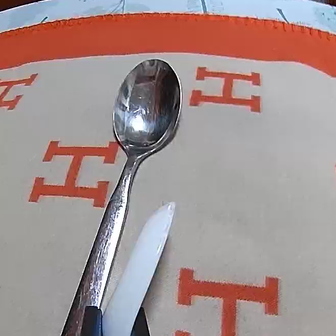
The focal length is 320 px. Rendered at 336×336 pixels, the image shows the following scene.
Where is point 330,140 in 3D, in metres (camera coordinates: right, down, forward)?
(0.103, -0.023, 0.181)

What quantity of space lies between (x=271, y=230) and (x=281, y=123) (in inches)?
2.97

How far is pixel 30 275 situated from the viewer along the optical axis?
0.136m

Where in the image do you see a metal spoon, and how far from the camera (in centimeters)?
(138, 136), 17.4 centimeters

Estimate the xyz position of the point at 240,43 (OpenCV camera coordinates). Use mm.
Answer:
(63, -107, 248)

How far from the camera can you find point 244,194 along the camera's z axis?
0.158 meters

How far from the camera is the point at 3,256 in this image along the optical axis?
143mm

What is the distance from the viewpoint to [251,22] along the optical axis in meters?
0.275

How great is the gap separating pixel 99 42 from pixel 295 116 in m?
0.173

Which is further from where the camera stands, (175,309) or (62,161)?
(62,161)

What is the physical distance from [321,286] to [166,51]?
19.9 centimetres

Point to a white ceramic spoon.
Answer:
(138, 259)

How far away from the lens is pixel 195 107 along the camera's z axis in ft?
0.653

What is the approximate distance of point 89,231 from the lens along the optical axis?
0.149 m

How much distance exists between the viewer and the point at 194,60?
23.2 cm

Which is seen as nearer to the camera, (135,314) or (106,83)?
(135,314)

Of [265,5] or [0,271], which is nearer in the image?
[0,271]

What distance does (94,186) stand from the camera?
166 mm

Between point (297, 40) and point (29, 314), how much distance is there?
294mm
